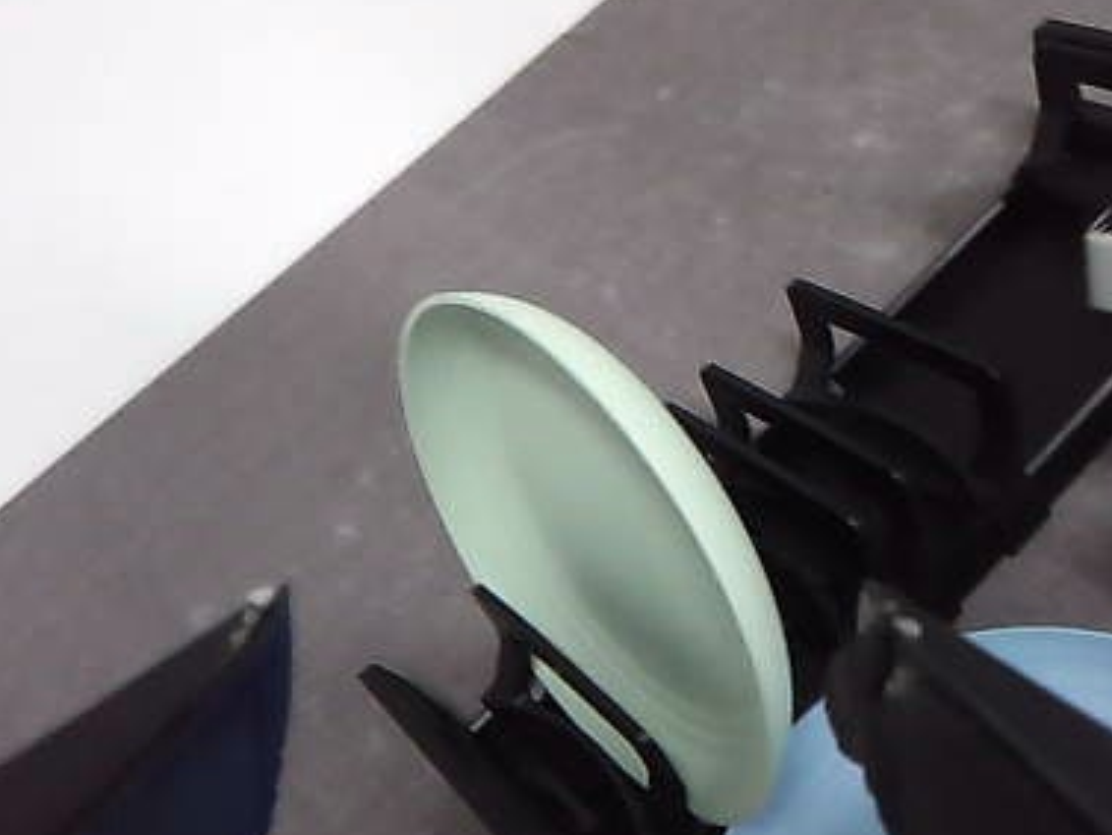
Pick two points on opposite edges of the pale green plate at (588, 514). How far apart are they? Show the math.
Actual span ≈ 18.9 cm
Edge pixels: (408, 320), (787, 725)
Apparent span = √((787 − 408)² + (725 − 320)²) = 555 px
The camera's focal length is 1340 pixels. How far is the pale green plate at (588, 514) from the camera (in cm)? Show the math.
Distance = focal length × actual span / apparent span = 1340 × 18.9 / 555 = 45.6 cm
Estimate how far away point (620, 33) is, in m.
0.861
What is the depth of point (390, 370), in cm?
73.3
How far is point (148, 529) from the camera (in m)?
0.725
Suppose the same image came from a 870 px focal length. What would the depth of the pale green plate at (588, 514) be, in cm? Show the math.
Distance = focal length × actual span / apparent span = 870 × 18.9 / 555 = 29.6 cm
